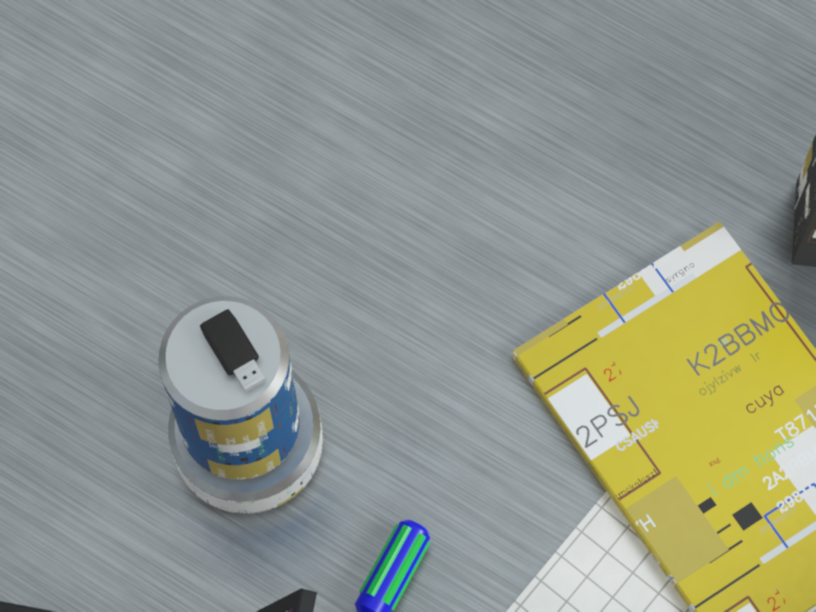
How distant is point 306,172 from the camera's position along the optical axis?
1357mm

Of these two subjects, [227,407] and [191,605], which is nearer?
[227,407]

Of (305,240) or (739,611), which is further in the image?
(305,240)

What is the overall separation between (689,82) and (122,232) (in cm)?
35.1

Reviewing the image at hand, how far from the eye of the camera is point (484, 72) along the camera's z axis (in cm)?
137.8

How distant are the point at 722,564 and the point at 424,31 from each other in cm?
37.1

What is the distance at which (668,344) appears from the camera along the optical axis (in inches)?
51.53

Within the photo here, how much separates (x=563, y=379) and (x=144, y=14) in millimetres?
344

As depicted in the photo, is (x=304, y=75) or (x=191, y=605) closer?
(x=191, y=605)

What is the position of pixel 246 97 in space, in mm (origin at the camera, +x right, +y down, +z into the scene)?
(-97, -125, 1373)

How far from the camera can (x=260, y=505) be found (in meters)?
1.270

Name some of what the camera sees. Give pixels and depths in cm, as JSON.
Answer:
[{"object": "USB stick", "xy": [233, 348], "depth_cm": 114.7}]

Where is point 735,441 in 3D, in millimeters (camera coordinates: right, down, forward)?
(185, 76, 1290)

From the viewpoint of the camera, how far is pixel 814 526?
4.176 feet

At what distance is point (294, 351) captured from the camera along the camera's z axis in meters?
1.319

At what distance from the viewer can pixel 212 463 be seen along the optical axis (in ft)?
4.043

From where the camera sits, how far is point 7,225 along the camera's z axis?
1346 mm
